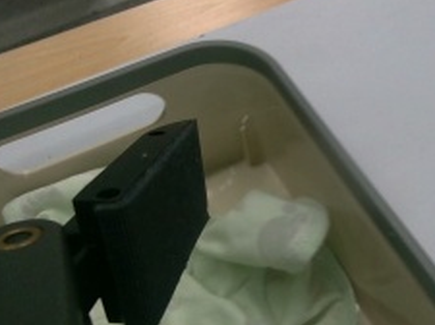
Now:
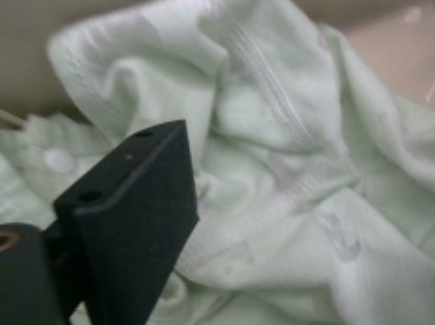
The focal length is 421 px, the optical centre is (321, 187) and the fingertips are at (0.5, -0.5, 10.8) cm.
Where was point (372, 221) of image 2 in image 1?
[188, 283]
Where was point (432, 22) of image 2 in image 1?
[245, 171]
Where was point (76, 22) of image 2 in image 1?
[20, 195]
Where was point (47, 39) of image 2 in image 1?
[3, 206]
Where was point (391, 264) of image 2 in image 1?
[197, 306]
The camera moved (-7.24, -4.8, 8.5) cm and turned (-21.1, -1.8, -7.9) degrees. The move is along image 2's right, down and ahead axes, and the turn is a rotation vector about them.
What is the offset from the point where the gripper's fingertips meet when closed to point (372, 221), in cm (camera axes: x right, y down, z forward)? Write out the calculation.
Same point in image 1: (188, 283)
Lens distortion: small
Corrected for the turn = (188, 283) rotated by (21.1, 1.8, 7.9) degrees = (202, 108)
Shift in x = 202 - 372 = -170 px
Pixels from centre = 202 - 321 = -119 px
Depth = (focal length × move right - pixels from centre × move ahead) / shift = (421 × (-7.24) - (-119) × 8.5) / (-170) = (-3048.04 - (-1011.5)) / (-170) = -2036.54 / (-170) = 12.0 cm
Right of the camera = (x - centre x) × depth / focal length = (372 - 321) × 12.0 / 421 = 1.5 cm
Down from the camera = (y - centre y) × depth / focal length = (221 - 187) × 12.0 / 421 = 1.0 cm
Offset = (right, down, depth) - fingertips = (1.5, 1.0, 12.0) - (0.5, -0.5, 10.8) = (1.0, 1.5, 1.2) cm
Would closing now pinch that exact spot? maybe
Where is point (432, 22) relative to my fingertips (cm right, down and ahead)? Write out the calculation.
Same point in image 1: (245, 171)
Lens distortion: small
Corrected for the turn = (245, 171) rotated by (21.1, 1.8, 7.9) degrees = (267, -4)
Shift in x = 267 - 432 = -165 px
Pixels from centre = 267 - 321 = -54 px
Depth = (focal length × move right - pixels from centre × move ahead) / shift = (421 × (-7.24) - (-54) × 8.5) / (-165) = (-3048.04 - (-459)) / (-165) = -2589.04 / (-165) = 15.7 cm
Right of the camera = (x - centre x) × depth / focal length = (432 - 321) × 15.7 / 421 = 4.1 cm
Down from the camera = (y - centre y) × depth / focal length = (22 - 187) × 15.7 / 421 = -6.2 cm
Offset = (right, down, depth) - fingertips = (4.1, -6.2, 15.7) - (0.5, -0.5, 10.8) = (3.6, -5.7, 4.9) cm
Would closing now pinch that exact spot? no
